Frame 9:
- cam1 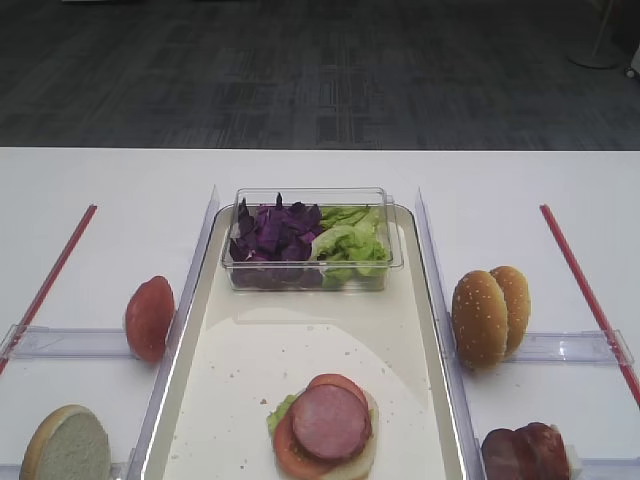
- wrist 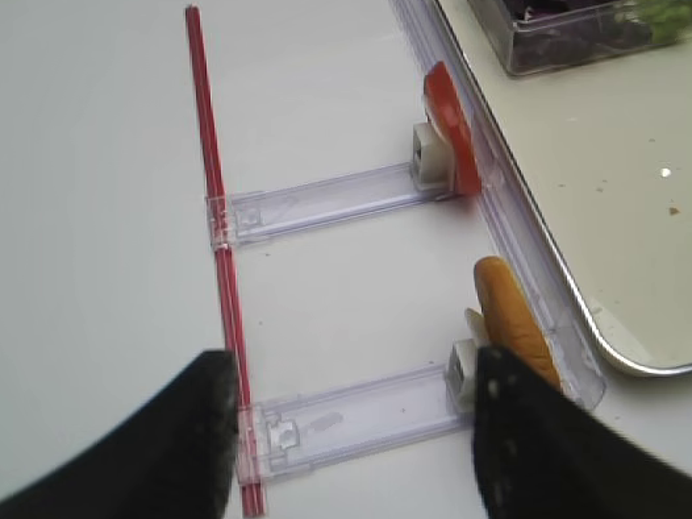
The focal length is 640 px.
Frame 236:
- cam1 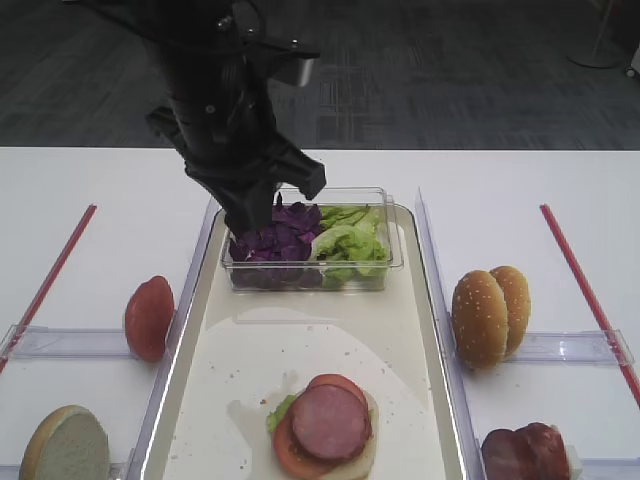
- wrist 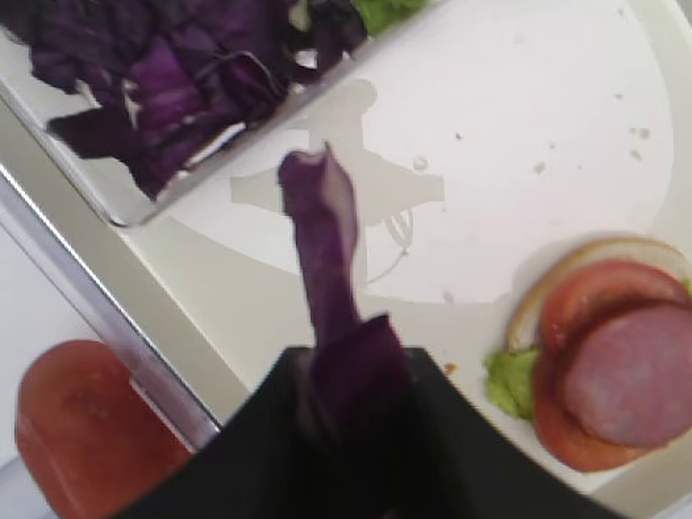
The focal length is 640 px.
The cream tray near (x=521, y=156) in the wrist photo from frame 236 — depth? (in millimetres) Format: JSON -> {"value_mm": 261}
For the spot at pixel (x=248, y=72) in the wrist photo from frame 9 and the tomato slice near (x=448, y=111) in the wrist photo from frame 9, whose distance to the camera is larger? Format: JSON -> {"value": "spot at pixel (x=248, y=72) in the wrist photo from frame 9"}
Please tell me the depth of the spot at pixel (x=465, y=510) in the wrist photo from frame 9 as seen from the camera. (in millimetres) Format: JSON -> {"value_mm": 308}
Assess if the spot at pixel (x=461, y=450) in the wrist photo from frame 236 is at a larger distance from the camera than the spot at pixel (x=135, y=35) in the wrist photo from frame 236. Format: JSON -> {"value": false}
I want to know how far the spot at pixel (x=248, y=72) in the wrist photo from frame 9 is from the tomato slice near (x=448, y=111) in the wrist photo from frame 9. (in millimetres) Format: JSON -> {"value_mm": 185}
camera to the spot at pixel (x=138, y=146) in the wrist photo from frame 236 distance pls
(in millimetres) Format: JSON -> {"value_mm": 232}
